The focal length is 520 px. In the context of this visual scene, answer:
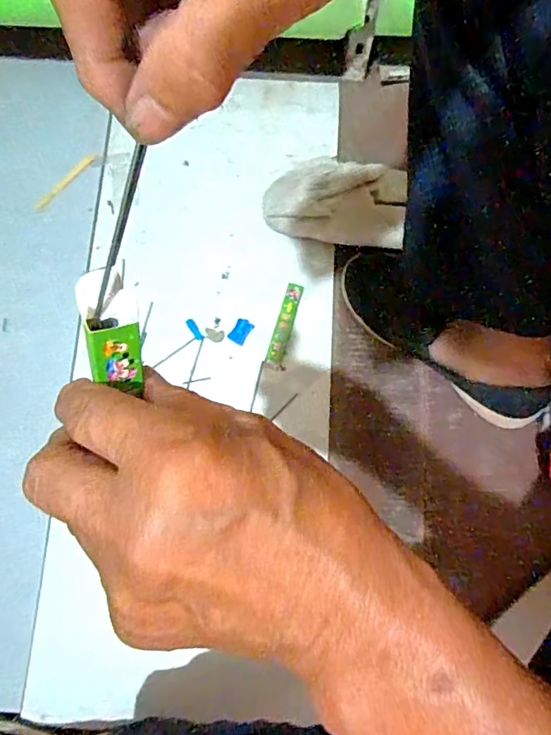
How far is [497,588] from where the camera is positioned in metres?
0.566

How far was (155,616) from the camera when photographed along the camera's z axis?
0.155 m

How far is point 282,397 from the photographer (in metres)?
0.610

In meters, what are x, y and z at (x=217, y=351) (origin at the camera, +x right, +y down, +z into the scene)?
(-0.071, -0.020, 0.624)

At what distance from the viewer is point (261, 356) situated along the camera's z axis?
0.620 meters

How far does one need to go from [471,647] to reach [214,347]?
19.58 inches

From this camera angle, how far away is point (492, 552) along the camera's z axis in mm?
583

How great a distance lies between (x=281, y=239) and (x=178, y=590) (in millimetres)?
541

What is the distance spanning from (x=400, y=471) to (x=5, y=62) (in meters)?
0.751

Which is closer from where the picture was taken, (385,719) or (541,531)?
(385,719)

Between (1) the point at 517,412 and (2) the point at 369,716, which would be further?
(1) the point at 517,412

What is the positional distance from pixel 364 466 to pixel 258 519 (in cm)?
47.1

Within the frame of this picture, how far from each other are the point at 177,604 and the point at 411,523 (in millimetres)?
488

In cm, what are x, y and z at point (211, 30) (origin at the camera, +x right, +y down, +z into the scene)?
(-1.7, -8.7, 13.1)

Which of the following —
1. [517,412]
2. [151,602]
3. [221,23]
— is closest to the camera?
[221,23]

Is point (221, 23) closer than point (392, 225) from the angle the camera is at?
Yes

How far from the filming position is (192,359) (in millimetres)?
622

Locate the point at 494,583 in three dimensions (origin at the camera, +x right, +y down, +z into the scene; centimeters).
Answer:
(23.6, 23.2, 56.8)

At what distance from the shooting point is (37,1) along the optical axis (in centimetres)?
59.4

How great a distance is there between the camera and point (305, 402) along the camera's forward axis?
61.0cm

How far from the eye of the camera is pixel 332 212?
2.010 ft

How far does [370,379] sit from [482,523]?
204 mm

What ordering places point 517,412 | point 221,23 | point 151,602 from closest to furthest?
point 221,23, point 151,602, point 517,412
